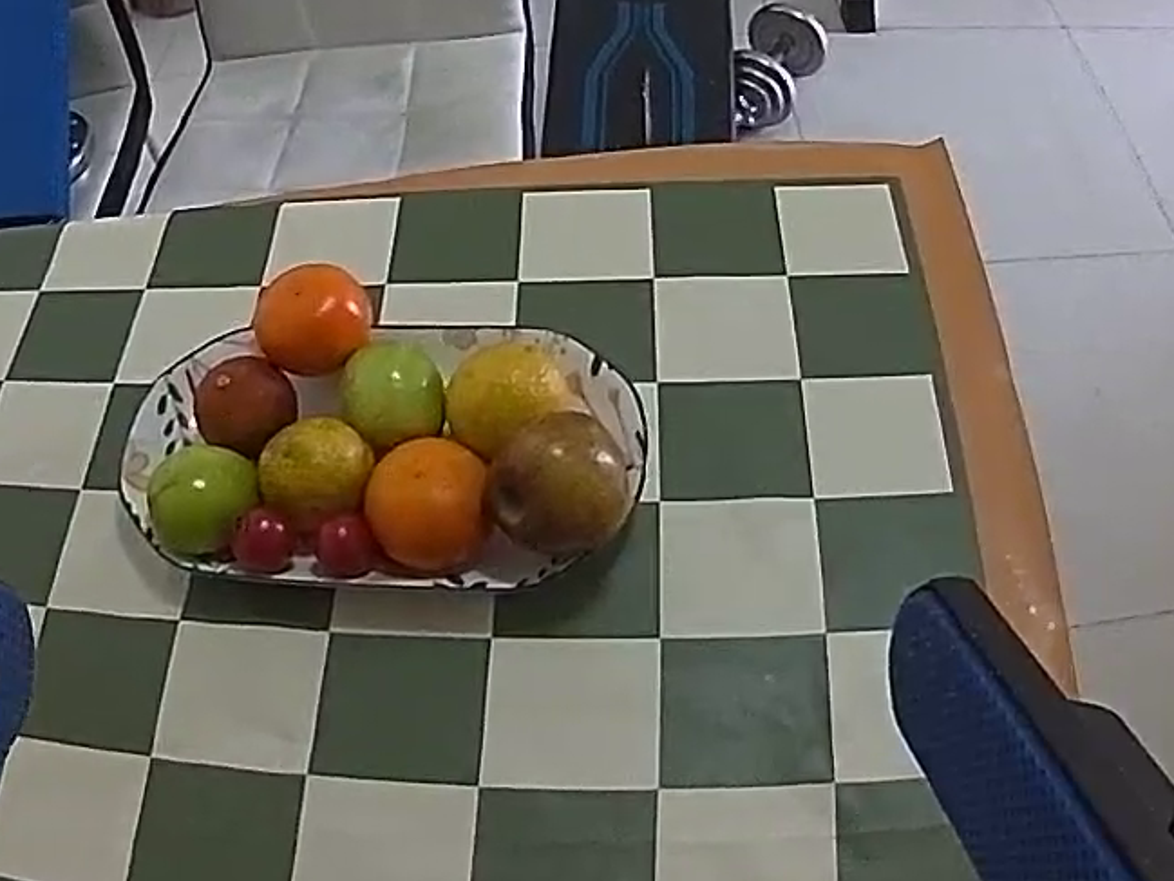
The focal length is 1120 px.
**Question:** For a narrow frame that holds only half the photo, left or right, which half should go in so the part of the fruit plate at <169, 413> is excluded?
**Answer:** right

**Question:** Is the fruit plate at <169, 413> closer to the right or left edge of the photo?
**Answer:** left

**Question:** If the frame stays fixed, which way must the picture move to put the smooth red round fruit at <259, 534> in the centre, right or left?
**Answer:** right

